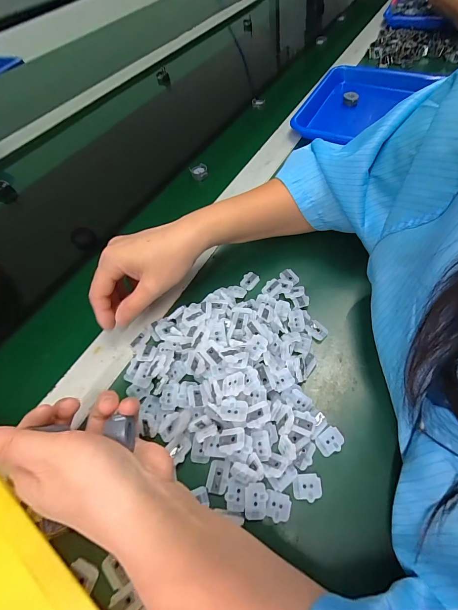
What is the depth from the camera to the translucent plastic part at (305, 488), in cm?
23.1
